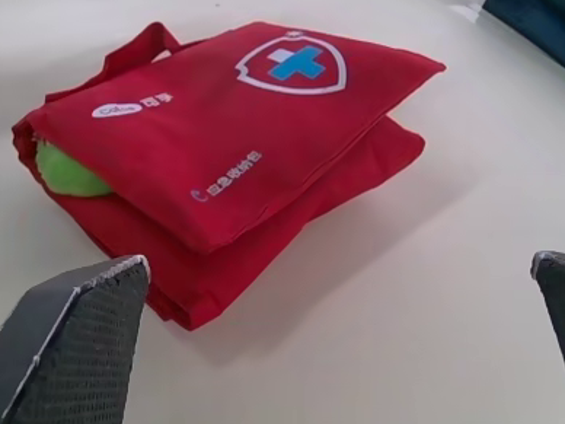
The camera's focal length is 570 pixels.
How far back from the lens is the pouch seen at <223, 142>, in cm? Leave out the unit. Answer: 28
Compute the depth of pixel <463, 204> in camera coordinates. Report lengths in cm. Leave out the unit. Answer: 35
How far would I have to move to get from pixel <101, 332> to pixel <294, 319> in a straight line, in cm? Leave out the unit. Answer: 20
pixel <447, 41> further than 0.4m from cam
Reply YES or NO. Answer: YES
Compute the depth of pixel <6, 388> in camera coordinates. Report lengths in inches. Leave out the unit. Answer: 2
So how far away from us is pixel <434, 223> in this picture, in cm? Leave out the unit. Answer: 34
